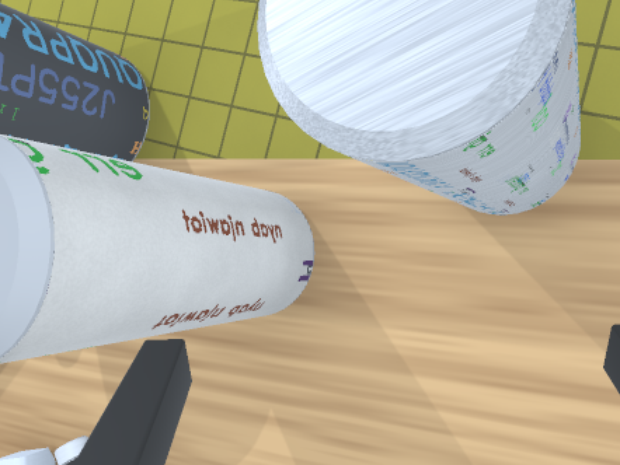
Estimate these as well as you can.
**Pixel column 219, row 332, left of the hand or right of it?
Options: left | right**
left

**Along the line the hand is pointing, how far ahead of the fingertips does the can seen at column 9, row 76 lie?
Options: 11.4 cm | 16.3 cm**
11.4 cm

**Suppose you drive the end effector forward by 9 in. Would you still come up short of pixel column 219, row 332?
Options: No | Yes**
No

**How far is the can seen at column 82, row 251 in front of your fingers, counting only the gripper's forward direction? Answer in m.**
0.016 m

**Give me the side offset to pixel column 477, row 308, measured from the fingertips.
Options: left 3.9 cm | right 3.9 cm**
right 3.9 cm

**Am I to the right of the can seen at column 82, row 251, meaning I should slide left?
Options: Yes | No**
Yes

